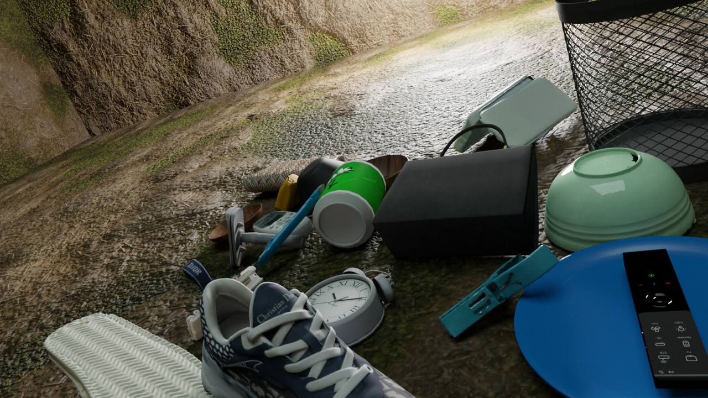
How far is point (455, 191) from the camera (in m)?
0.603
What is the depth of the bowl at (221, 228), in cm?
88.0
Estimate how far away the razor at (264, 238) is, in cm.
76.1
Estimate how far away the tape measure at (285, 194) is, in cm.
91.1
